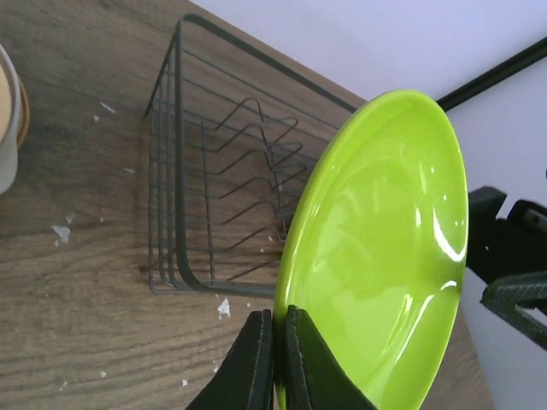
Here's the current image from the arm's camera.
Given point (56, 16) and point (96, 398), the farther one from the lens is point (56, 16).
Of point (162, 251) and point (513, 119), the one sitting further away is point (513, 119).
As far as I can tell, point (354, 205) is 14 cm from the camera.
